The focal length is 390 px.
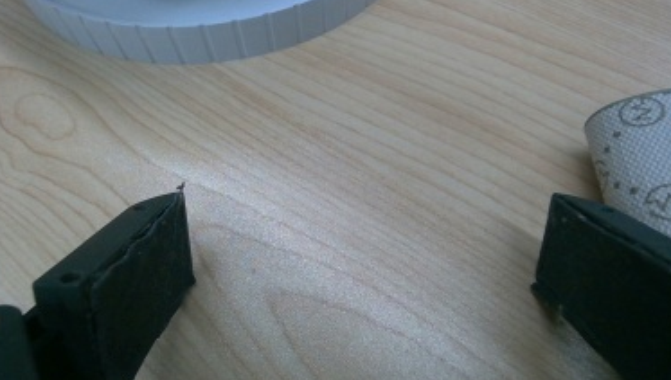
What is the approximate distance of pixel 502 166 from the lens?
113 mm

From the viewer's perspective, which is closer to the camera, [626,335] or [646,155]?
[626,335]

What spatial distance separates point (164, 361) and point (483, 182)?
9.3 cm

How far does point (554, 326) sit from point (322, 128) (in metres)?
0.08

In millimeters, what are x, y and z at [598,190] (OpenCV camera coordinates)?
(73, 0, 110)

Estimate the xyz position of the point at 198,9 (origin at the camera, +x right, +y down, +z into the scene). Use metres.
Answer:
(-0.044, -0.058, 0.124)

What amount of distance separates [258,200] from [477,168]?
0.206 ft

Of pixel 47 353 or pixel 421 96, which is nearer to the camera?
pixel 47 353

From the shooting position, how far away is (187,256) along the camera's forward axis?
9.1cm

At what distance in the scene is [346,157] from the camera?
114 millimetres

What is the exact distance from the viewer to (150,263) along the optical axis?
70 millimetres

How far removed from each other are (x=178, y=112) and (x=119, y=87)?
2.4 centimetres

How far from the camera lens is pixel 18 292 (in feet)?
0.31

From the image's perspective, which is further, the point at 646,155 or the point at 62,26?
the point at 62,26

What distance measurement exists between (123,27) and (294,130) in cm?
6.3

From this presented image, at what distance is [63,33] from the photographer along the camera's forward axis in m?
0.13

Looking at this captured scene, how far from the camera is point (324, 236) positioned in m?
0.10

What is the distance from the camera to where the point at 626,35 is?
5.42 inches

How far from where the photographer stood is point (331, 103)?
12.3 cm

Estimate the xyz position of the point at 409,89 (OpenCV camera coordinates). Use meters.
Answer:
(0.024, -0.032, 0.126)

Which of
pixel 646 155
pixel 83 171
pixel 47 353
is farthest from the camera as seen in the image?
pixel 83 171

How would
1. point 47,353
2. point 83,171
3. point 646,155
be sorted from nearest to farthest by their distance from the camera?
1. point 47,353
2. point 646,155
3. point 83,171

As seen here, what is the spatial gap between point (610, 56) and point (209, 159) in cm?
13.7
